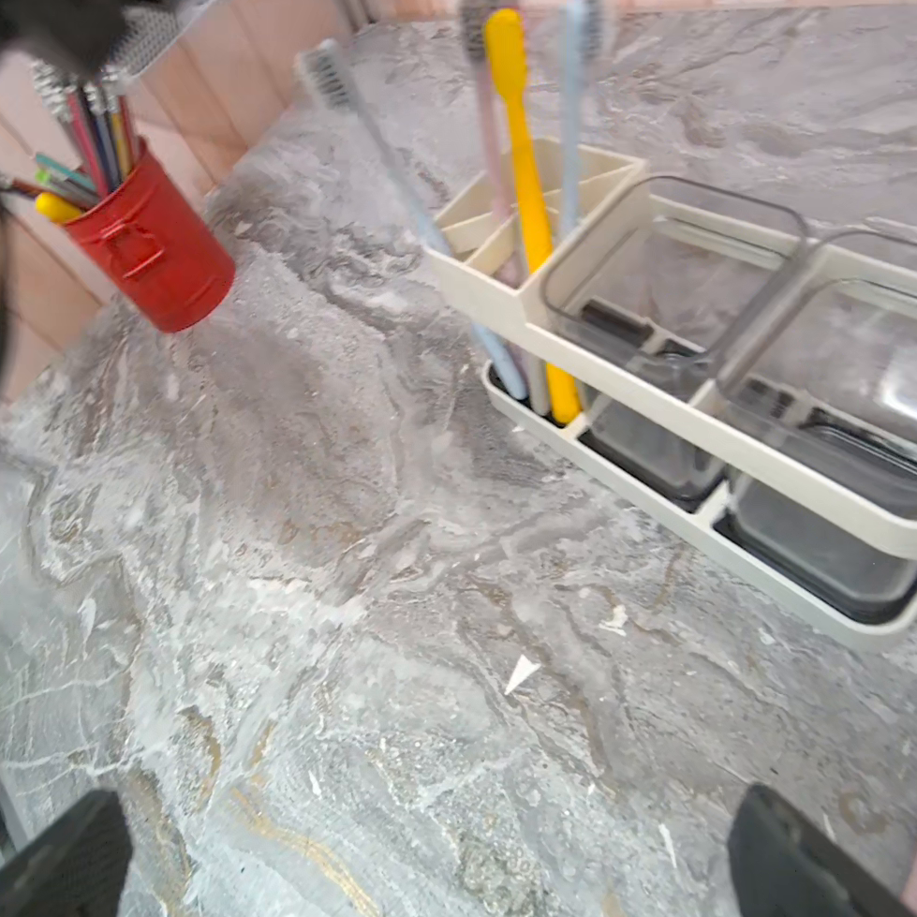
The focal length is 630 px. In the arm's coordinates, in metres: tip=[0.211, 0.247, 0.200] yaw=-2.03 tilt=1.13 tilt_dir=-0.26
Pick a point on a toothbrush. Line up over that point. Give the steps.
Toothbrush: at (503, 29)
Going straight down, the gripper lands at: (624, 906)
Gap right in the picture ≈ 0.025 m (measured in the arm's xy plane; from this camera angle, the point appears left of the landing spot)
Gap up in the picture ≈ 0.225 m
Picture right, in the arm's axes = (cos(yaw), sin(yaw)) = (cos(-2.03), sin(-2.03)) = (-0.443, -0.896)
Picture up, in the arm's axes = (-sin(yaw), cos(yaw)) = (0.896, -0.443)
Move = gap right · picture right + gap up · picture up = 0.025 · (-0.443, -0.896) + 0.225 · (0.896, -0.443) = (0.191, -0.122) m
New position = tip + move = (0.211, 0.247) + (0.191, -0.122) = (0.402, 0.125) m
Length of the move = √(0.191² + (-0.122)²) = 0.227 m
Lined up before moving (within 0.02 m)? 0.227 ≥ 0.02, so no
